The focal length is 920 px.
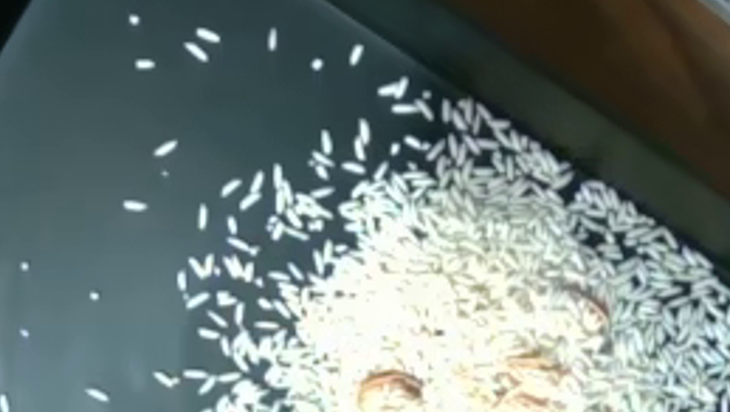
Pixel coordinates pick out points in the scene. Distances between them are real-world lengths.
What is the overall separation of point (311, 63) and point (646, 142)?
8.9 cm

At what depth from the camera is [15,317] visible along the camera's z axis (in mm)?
252

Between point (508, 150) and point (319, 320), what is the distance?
0.07 metres

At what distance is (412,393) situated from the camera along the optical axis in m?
0.25

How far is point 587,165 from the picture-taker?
0.831ft

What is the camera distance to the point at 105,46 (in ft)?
0.82

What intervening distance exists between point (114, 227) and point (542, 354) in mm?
124

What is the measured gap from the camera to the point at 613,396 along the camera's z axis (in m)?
0.26

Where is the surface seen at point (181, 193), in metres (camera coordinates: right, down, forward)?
(-0.051, -0.003, 0.251)

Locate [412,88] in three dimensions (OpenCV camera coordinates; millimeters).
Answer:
(12, -31, 252)

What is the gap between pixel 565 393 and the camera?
255 millimetres

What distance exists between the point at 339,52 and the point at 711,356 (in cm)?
13.3

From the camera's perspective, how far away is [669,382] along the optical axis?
0.843 ft

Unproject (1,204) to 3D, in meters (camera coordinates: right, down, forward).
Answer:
(-0.101, 0.000, 0.250)

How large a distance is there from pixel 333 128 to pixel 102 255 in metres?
0.07

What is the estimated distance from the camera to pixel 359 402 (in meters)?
0.25

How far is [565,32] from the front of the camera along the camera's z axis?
0.26m

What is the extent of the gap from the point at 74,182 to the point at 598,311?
0.15 meters
